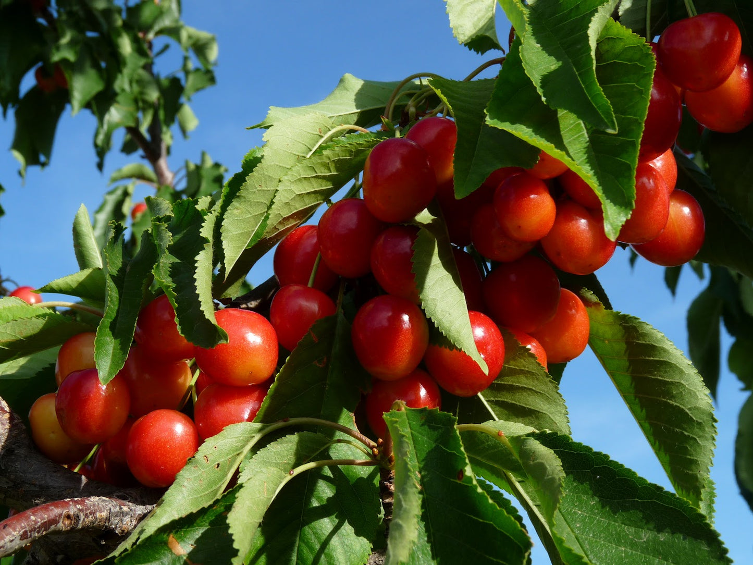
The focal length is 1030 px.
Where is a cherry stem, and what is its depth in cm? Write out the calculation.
Location: (71, 306)
Edge pixels: (34, 304), (104, 312)
Span in the image = sqrt((104 - 34)**2 + (312 - 304)**2) = 70 px
Real span ~ 2.1 cm
Depth = focal length * real span / span in the image = 1030 * 2.1 / 70 = 30.9 cm
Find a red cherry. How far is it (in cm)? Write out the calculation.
Location: (462, 365)
Edge pixels: (439, 385), (500, 332)
Span in the image = sqrt((500 - 439)**2 + (385 - 332)**2) = 81 px
Real span ~ 2.1 cm
Depth = focal length * real span / span in the image = 1030 * 2.1 / 81 = 26.7 cm
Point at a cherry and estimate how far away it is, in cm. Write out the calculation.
Location: (660, 118)
Edge pixels: (653, 158), (660, 69)
Span in the image = sqrt((660 - 653)**2 + (158 - 69)**2) = 89 px
Real span ~ 2.4 cm
Depth = focal length * real span / span in the image = 1030 * 2.4 / 89 = 27.8 cm
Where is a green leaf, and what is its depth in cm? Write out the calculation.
Location: (658, 395)
Edge pixels: (581, 294), (703, 496)
Span in the image = sqrt((703 - 581)**2 + (496 - 294)**2) = 236 px
Real span ~ 6.6 cm
Depth = focal length * real span / span in the image = 1030 * 6.6 / 236 = 28.8 cm
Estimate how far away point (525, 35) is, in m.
0.254
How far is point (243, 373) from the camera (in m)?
0.270
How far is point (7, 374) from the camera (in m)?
0.318
